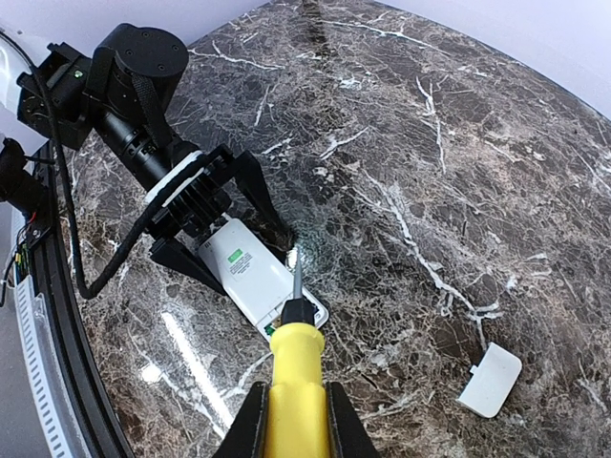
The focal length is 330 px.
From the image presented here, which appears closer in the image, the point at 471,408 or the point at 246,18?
the point at 471,408

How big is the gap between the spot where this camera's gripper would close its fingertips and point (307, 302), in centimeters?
3.6

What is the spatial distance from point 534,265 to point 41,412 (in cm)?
56.6

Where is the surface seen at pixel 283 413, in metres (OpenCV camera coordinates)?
(-0.003, 0.046, 0.074)

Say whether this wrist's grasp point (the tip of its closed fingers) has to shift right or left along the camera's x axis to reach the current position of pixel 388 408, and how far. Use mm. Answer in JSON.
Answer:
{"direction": "right", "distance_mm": 72}

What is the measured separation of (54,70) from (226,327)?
0.937 ft

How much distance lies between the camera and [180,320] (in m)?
0.300

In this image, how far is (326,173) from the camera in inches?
13.67

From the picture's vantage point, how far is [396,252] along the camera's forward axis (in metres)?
0.287

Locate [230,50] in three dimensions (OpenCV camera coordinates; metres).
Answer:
(-0.122, -0.334, 0.538)

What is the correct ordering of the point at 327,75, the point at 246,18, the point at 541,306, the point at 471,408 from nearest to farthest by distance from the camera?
1. the point at 471,408
2. the point at 541,306
3. the point at 327,75
4. the point at 246,18

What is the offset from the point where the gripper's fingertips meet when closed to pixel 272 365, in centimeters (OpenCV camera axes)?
(-2.1, 6.4, 16.8)

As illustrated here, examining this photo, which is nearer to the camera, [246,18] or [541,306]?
[541,306]

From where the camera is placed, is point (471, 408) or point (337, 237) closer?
point (471, 408)

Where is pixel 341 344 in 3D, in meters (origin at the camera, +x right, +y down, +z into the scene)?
(0.037, 0.096, 0.259)

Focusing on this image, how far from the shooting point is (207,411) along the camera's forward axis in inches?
9.91

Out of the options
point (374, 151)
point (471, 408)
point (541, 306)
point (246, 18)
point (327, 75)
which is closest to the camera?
point (471, 408)

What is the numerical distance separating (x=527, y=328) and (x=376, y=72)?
0.373 m

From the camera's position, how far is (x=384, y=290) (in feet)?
0.895

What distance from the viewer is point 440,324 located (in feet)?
0.811

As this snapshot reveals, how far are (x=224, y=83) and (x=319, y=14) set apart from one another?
252 mm

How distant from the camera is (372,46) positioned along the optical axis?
0.452 meters

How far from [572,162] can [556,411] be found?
0.898 feet

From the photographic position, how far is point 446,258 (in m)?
0.273

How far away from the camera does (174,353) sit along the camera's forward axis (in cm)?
28.4

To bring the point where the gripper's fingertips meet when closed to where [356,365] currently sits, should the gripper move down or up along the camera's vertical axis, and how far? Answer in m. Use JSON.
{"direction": "down", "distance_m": 0.059}

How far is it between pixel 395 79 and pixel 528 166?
0.690 feet
